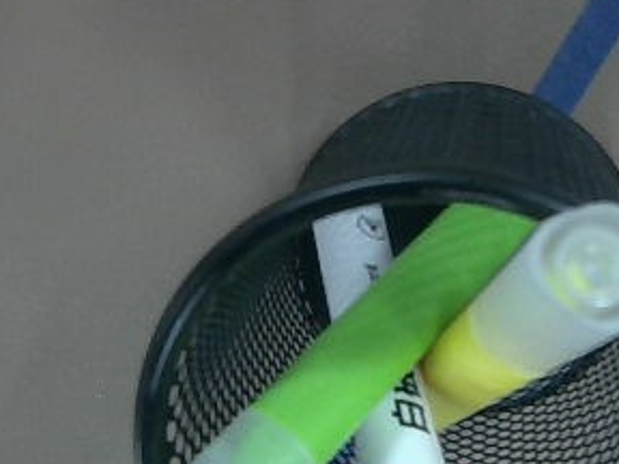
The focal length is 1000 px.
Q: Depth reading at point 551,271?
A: Around 117 mm.
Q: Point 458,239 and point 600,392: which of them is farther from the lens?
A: Point 600,392.
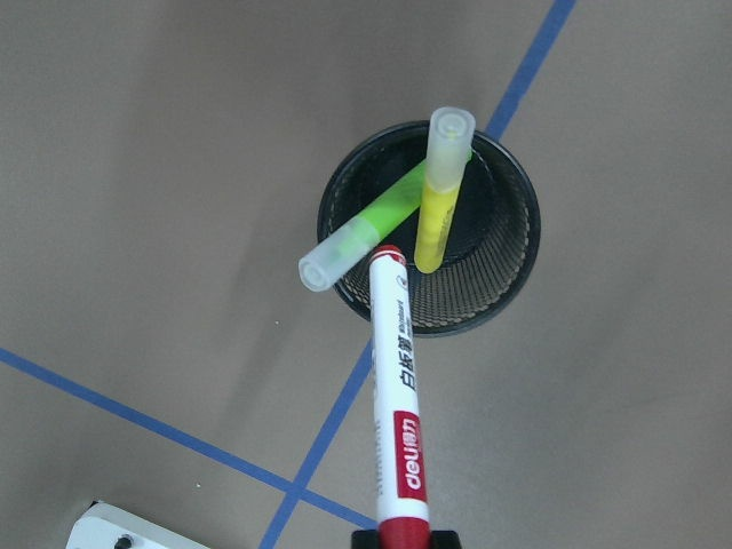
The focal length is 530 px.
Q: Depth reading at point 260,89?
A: Around 300 mm.
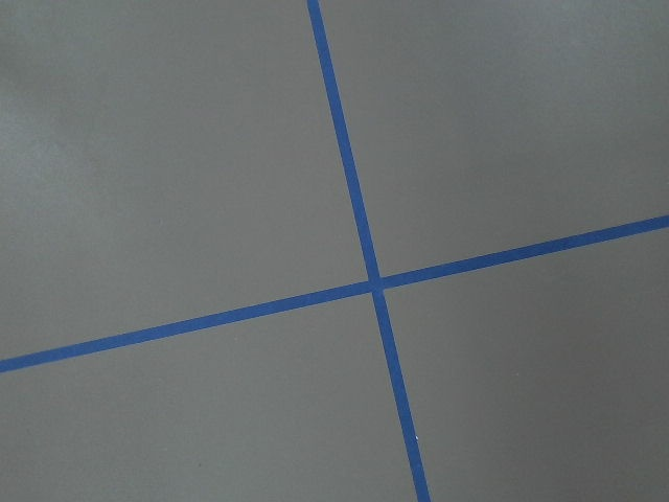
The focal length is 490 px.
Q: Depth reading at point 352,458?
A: Around 408 mm.
